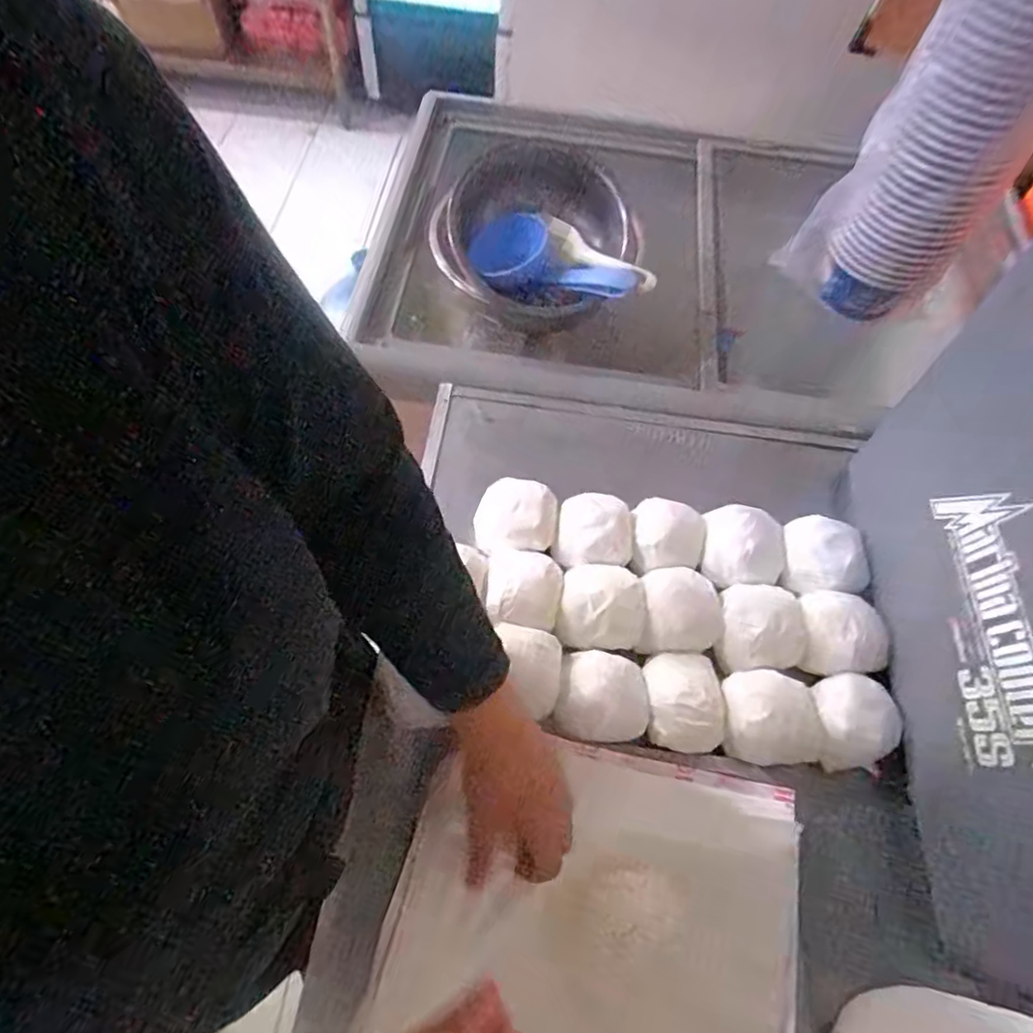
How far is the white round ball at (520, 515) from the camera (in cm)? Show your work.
Opposite edges: (473, 516), (557, 516)
Real size ~ 8.3 cm
Size in the image = 557 - 473 = 84 px
Focal length ~ 630 px
Distance from the camera = focal length * real size / size in the image = 630 * 8.3 / 84 = 62.2 cm
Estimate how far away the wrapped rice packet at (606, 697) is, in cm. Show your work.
Opposite edges: (552, 712), (650, 711)
Real size ~ 8.4 cm
Size in the image = sqrt((650 - 552)**2 + (712 - 711)**2) = 98 px
Distance from the camera = focal length * real size / size in the image = 630 * 8.4 / 98 = 54.0 cm
